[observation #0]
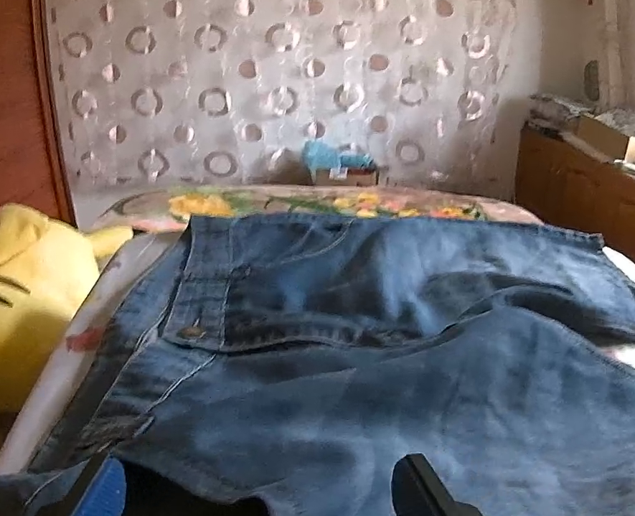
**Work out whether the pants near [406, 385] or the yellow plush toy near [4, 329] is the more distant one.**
the yellow plush toy

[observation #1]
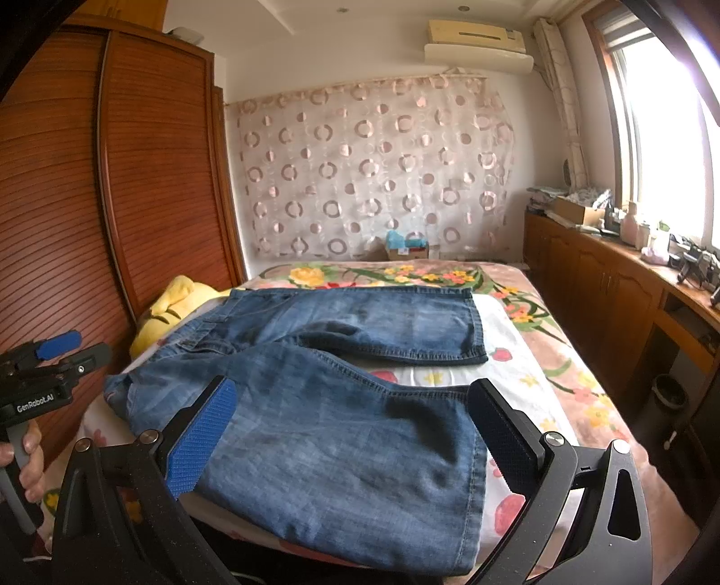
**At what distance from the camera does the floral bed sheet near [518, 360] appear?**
337 mm

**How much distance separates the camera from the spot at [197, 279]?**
1150 mm

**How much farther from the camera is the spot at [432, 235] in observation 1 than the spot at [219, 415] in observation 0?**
1893 mm

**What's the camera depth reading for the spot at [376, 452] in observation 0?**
186 mm

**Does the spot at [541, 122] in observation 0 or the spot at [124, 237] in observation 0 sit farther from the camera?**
the spot at [541, 122] in observation 0

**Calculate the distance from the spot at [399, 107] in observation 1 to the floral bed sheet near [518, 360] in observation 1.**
2048 mm

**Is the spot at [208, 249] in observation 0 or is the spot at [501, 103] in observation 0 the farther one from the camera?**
the spot at [501, 103] in observation 0

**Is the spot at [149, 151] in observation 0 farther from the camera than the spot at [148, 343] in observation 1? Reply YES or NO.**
YES

